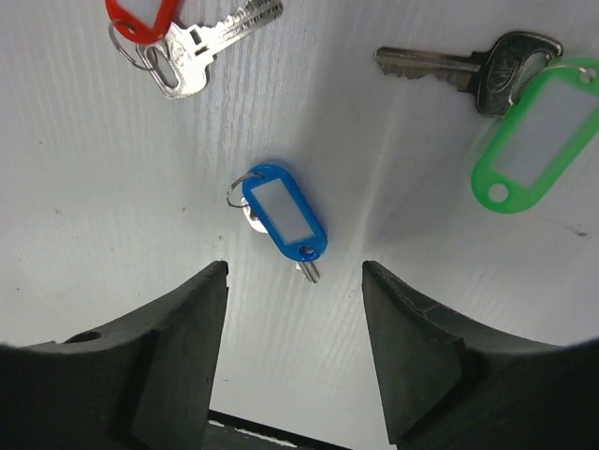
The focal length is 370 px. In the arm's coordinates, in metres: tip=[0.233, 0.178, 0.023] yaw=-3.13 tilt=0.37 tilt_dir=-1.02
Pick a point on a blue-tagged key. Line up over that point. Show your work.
Blue-tagged key: pixel (275, 202)
Going straight down, the gripper lands at: (299, 253)
Offset right in the picture ~ -0.010 m
Offset up in the picture ~ 0.022 m
Picture right, in the arm's axes = (cos(yaw), sin(yaw)) = (cos(-3.13), sin(-3.13)) = (-1.000, -0.012)
Picture up, in the arm's axes = (-sin(yaw), cos(yaw)) = (0.012, -1.000)
Move = offset right * picture right + offset up * picture up = -0.010 * (-1.000, -0.012) + 0.022 * (0.012, -1.000) = (0.010, -0.022) m
New position = tip + move = (0.233, 0.178) + (0.010, -0.022) = (0.243, 0.156) m
Length of the move = sqrt(0.010**2 + (-0.022)**2) = 0.024 m
Already lined up (within 0.02 m)? 0.024 >= 0.02, so no
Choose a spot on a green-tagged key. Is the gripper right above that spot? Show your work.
Green-tagged key: pixel (552, 124)
Going straight down, the gripper lands at: (299, 253)
Offset right in the picture ~ 0.077 m
Offset up in the picture ~ 0.063 m
Picture right, in the arm's axes = (cos(yaw), sin(yaw)) = (cos(-3.13), sin(-3.13)) = (-1.000, -0.012)
Picture up, in the arm's axes = (-sin(yaw), cos(yaw)) = (0.012, -1.000)
Move = offset right * picture right + offset up * picture up = 0.077 * (-1.000, -0.012) + 0.063 * (0.012, -1.000) = (-0.076, -0.064) m
New position = tip + move = (0.233, 0.178) + (-0.076, -0.064) = (0.157, 0.114) m
Length of the move = sqrt((-0.076)**2 + (-0.064)**2) = 0.099 m
Lined up (within 0.02 m)? 0.099 >= 0.02, so no
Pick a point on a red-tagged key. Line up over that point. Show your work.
Red-tagged key: pixel (142, 21)
Going straight down, the gripper lands at: (299, 253)
Offset right in the picture ~ -0.052 m
Offset up in the picture ~ 0.088 m
Picture right, in the arm's axes = (cos(yaw), sin(yaw)) = (cos(-3.13), sin(-3.13)) = (-1.000, -0.012)
Picture up, in the arm's axes = (-sin(yaw), cos(yaw)) = (0.012, -1.000)
Move = offset right * picture right + offset up * picture up = -0.052 * (-1.000, -0.012) + 0.088 * (0.012, -1.000) = (0.053, -0.087) m
New position = tip + move = (0.233, 0.178) + (0.053, -0.087) = (0.286, 0.091) m
Length of the move = sqrt(0.053**2 + (-0.087)**2) = 0.102 m
Already lined up (within 0.02 m)? 0.102 >= 0.02, so no
